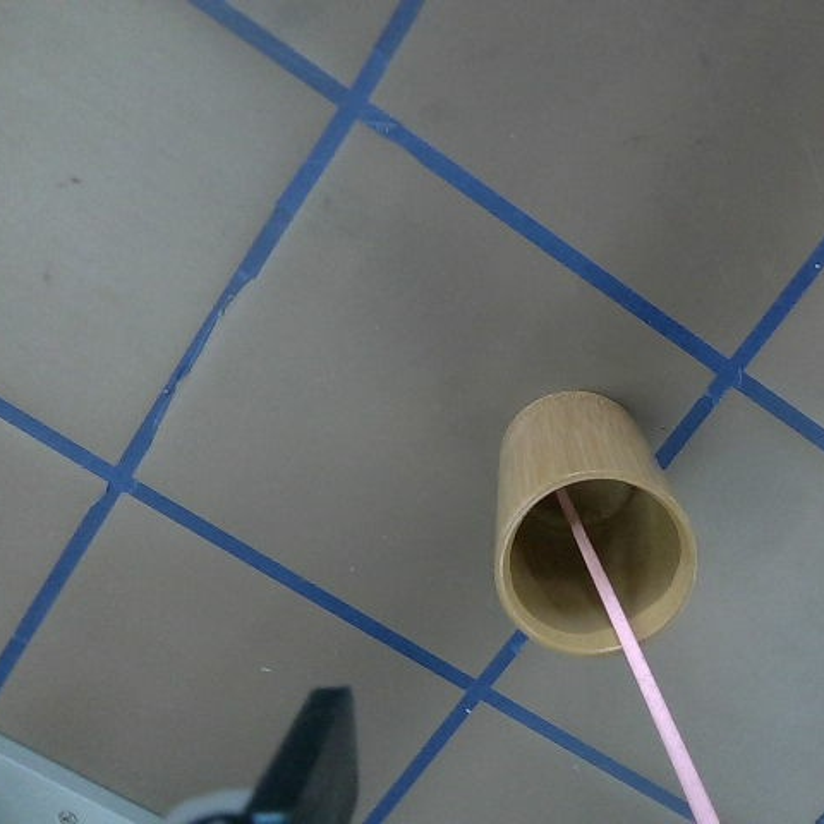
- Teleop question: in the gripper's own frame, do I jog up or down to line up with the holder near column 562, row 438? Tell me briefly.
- Go up.
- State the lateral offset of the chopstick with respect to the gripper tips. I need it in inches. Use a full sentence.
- The side offset from the fingertips to the chopstick works out to 1.3 inches to the right.
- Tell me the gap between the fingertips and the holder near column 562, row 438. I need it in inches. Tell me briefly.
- The holder sits 7.6 inches from the gripper's fingertips.
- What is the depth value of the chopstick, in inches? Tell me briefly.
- The camera is separated from the chopstick by 11.7 inches.
